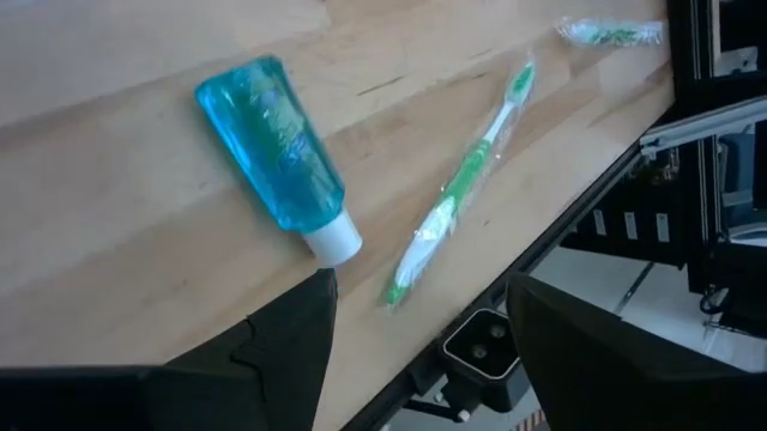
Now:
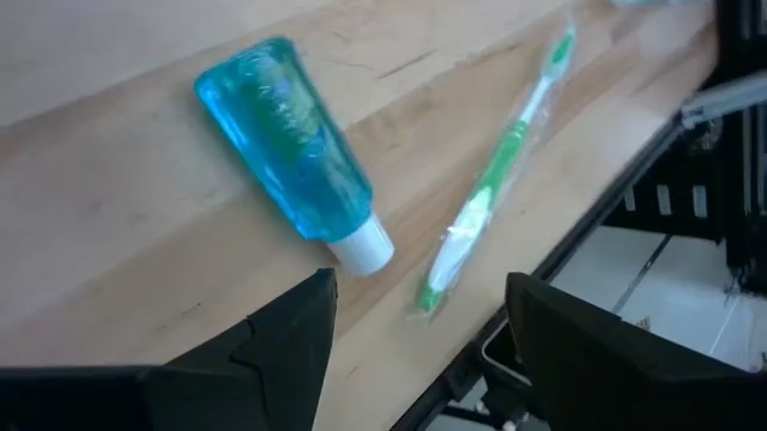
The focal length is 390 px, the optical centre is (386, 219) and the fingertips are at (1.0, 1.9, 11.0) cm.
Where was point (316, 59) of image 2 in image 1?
[302, 76]
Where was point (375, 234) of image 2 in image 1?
[345, 229]
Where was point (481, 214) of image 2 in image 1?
[445, 221]
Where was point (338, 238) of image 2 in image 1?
[312, 231]
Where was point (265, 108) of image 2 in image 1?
[254, 114]
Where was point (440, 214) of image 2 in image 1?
[407, 218]
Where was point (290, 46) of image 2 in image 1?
[279, 64]
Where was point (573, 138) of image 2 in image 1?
[535, 159]
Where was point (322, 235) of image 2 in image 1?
[299, 227]
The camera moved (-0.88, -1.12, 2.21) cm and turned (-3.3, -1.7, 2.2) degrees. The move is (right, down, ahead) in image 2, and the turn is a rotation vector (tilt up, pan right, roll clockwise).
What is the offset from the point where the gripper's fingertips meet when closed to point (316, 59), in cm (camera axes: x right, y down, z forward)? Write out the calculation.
Match in image 1: (302, 76)
Lens distortion: small, but the shift is too small to rely on once the turn is undone
Depth by eye ≈ 15.1 cm
Right of the camera = (x - centre x) × depth / focal length = (316 - 386) × 15.1 / 390 = -2.7 cm
Down from the camera = (y - centre y) × depth / focal length = (59 - 219) × 15.1 / 390 = -6.2 cm
Offset = (right, down, depth) - fingertips = (-2.7, -6.2, 15.1) - (1.0, 1.9, 11.0) = (-3.7, -8.1, 4.1) cm
Between the fingers? no
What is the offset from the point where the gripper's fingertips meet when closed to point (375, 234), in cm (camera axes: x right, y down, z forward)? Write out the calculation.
Match in image 1: (345, 229)
Lens distortion: small
Without the rotation = (345, 229) rotated by (3.3, 1.7, -2.2) degrees = (357, 208)
Disparity in y = 208 - 234 = -26 px
Pixels from centre = 208 - 219 = -11 px
Depth = (focal length × move down - pixels from centre × move ahead) / disparity = (390 × (-1.12) - (-11) × 2.21) / (-26) = (-436.8 - (-24.31)) / (-26) = -412.49 / (-26) = 15.9 cm
Right of the camera = (x - centre x) × depth / focal length = (375 - 386) × 15.9 / 390 = -0.4 cm
Down from the camera = (y - centre y) × depth / focal length = (234 - 219) × 15.9 / 390 = 0.6 cm
Offset = (right, down, depth) - fingertips = (-0.4, 0.6, 15.9) - (1.0, 1.9, 11.0) = (-1.4, -1.3, 4.9) cm
Between the fingers? no
